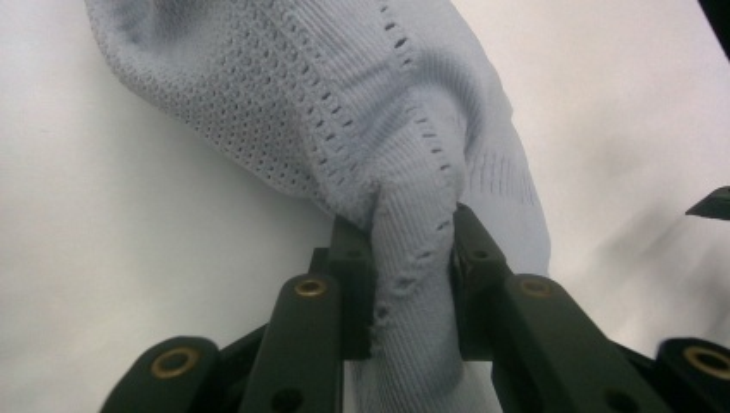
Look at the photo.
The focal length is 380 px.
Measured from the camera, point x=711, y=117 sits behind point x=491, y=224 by 21 centimeters.
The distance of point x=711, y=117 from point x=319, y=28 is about 42 centimeters.
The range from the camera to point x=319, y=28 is 9 centimeters.
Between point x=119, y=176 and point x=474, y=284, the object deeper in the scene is point x=119, y=176.
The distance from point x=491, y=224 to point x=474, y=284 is 6 centimeters.
